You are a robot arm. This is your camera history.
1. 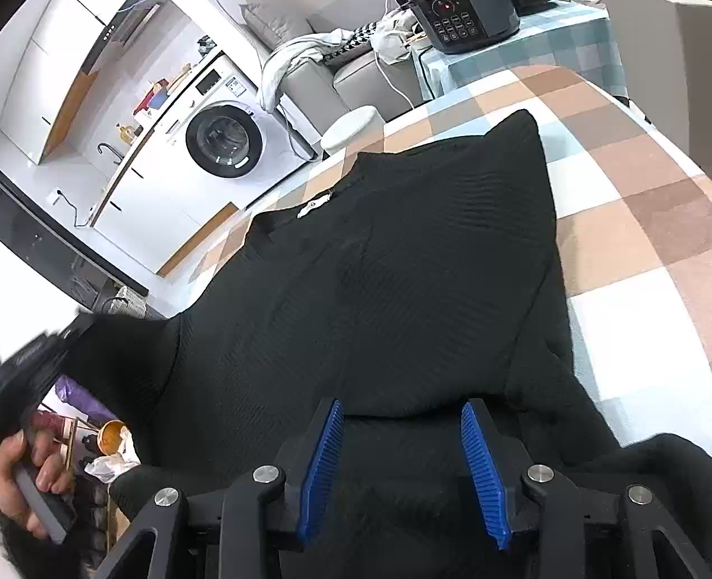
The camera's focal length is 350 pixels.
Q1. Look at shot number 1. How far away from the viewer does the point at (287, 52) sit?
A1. The depth of the point at (287, 52) is 146.1 centimeters.

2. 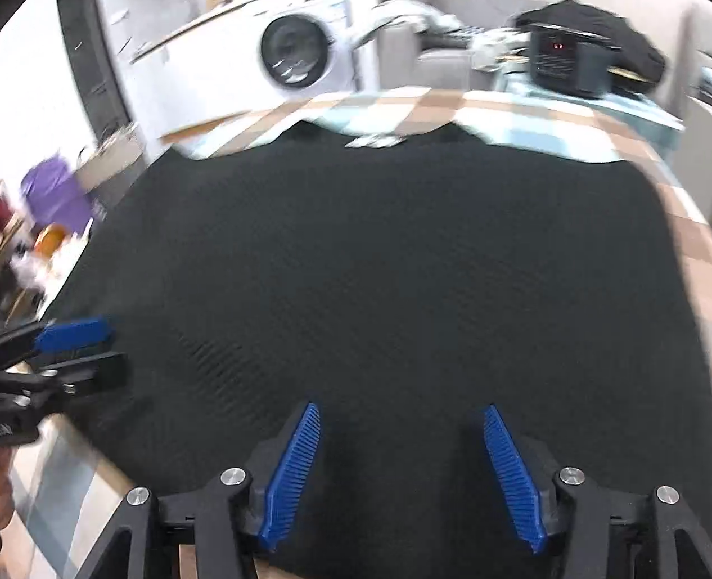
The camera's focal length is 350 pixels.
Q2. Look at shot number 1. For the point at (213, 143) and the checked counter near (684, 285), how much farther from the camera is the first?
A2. From the camera, the point at (213, 143) is more distant than the checked counter near (684, 285) by 193.9 centimeters.

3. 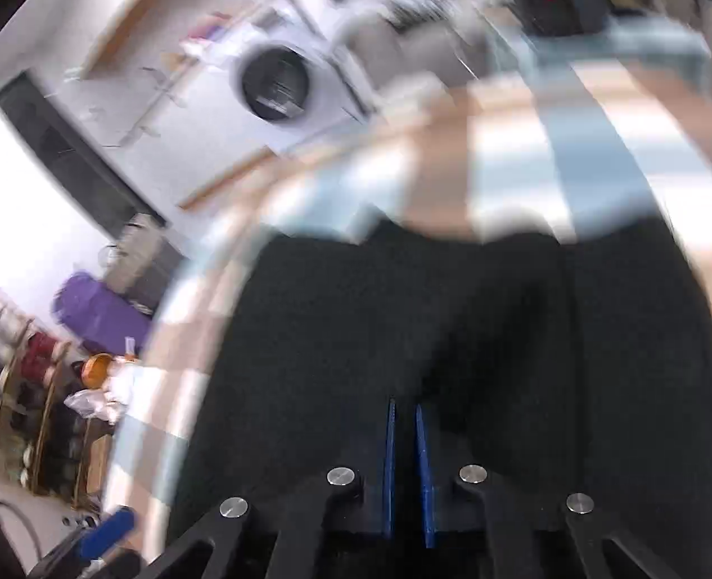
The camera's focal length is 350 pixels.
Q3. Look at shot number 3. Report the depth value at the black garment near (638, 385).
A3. Relative to the camera, the black garment near (638, 385) sits at a depth of 10.2 centimeters.

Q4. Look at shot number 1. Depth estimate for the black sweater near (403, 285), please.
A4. From the look of it, the black sweater near (403, 285) is 24.4 centimeters from the camera.

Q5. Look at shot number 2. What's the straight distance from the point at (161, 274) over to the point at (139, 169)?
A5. The vector from the point at (161, 274) to the point at (139, 169) has a length of 160.6 centimeters.

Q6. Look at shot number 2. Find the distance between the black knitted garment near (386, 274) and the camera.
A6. The depth at the black knitted garment near (386, 274) is 17.1 centimeters.

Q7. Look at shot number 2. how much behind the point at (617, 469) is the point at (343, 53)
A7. How much farther the point at (343, 53) is than the point at (617, 469) from the camera: 168.3 centimeters.

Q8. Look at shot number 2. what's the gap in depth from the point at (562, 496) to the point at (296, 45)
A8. The depth gap between the point at (562, 496) and the farther point at (296, 45) is 174.5 centimeters.

